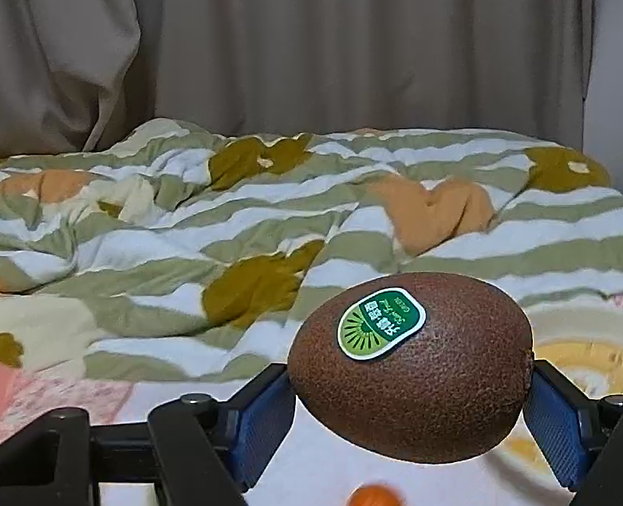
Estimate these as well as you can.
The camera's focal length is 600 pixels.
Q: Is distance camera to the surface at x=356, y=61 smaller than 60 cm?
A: No.
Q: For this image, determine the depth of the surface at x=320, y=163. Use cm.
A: About 121.1 cm.
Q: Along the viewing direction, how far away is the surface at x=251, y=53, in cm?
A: About 142.3 cm.
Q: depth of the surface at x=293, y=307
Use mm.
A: About 750 mm.
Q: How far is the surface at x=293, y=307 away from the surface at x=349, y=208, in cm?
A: About 31.6 cm.
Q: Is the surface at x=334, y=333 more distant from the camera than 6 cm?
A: Yes.
